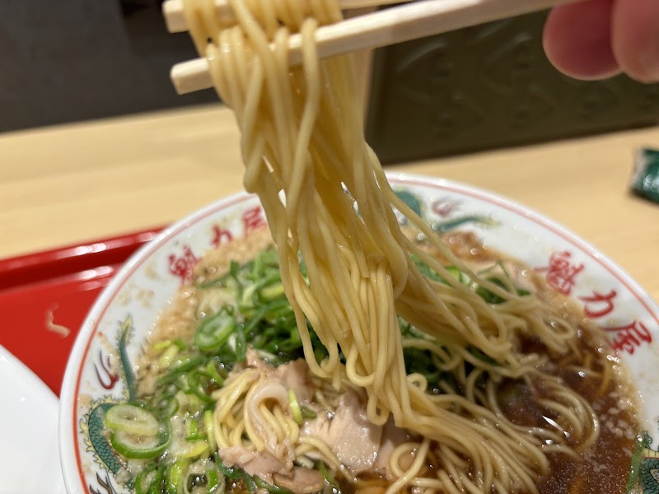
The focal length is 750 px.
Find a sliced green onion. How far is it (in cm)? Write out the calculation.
Pixel: (141, 443)
Edges: (112, 445), (170, 440)
Apparent size = √((170 − 112)² + (445 − 440)²) = 58 px
Real size ≈ 1.9 cm
Distance = focal length × real size ÷ apparent size = 750 × 1.9 ÷ 58 = 24.6 cm
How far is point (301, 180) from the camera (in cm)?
20.2
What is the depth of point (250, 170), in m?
0.199
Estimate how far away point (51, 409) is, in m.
0.256
